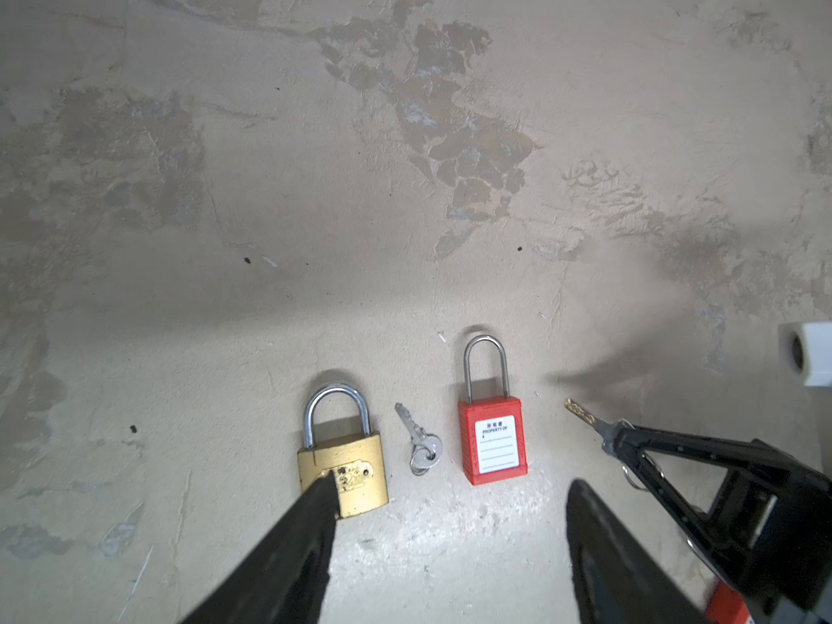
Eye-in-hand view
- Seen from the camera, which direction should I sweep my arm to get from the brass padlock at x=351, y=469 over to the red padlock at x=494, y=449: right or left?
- right
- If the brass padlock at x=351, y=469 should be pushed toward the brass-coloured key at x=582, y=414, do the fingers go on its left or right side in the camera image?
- left
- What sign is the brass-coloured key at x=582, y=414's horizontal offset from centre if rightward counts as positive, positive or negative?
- positive
